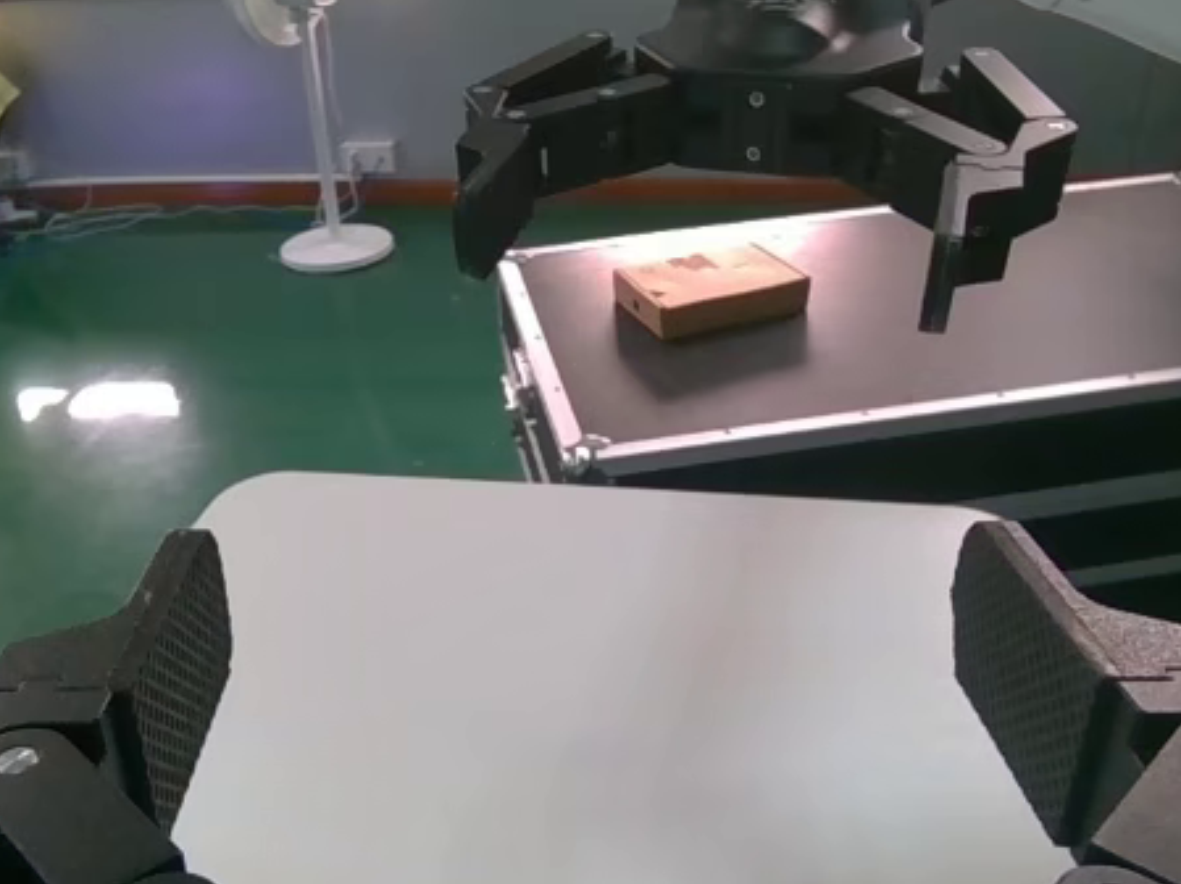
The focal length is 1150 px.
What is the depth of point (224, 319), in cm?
312.6
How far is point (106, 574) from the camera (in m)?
2.194
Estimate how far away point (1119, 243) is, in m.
1.840
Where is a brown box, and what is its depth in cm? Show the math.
Location: (719, 290)
Endpoints: (623, 308), (806, 274)
Apparent size = sqrt((806 - 623)**2 + (308 - 274)**2) = 186 px
Physical size ~ 27.1 cm
Depth = focal length * physical size / apparent size = 1150 * 27.1 / 186 = 167.6 cm
